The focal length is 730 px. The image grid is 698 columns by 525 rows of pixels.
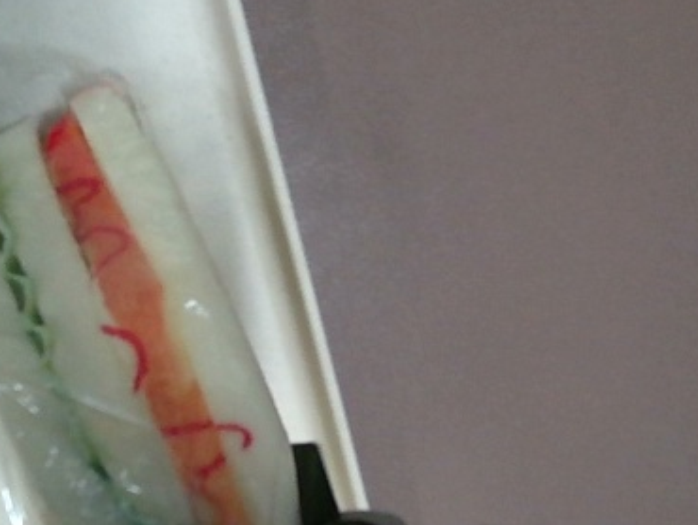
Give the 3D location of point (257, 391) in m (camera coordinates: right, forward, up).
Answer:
(-0.017, 0.134, -0.024)

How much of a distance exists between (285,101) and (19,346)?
0.089 metres

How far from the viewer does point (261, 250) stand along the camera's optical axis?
19.6 centimetres

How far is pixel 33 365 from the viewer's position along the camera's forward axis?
0.137 meters

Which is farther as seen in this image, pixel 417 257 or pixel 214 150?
pixel 417 257

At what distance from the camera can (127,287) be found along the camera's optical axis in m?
0.134

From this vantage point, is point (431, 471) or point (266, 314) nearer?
point (266, 314)

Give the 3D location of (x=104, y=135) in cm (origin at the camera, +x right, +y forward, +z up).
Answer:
(-5.0, 14.4, 2.6)

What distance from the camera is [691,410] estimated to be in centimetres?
27.2

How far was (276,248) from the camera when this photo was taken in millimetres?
197

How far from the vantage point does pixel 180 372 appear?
0.130 meters

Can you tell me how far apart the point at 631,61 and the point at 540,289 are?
75mm

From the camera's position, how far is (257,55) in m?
0.181

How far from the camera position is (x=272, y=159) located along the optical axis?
190 mm

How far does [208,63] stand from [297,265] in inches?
2.33

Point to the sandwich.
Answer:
[108,318]

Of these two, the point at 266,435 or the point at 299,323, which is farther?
the point at 299,323

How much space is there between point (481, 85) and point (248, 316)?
3.62 inches
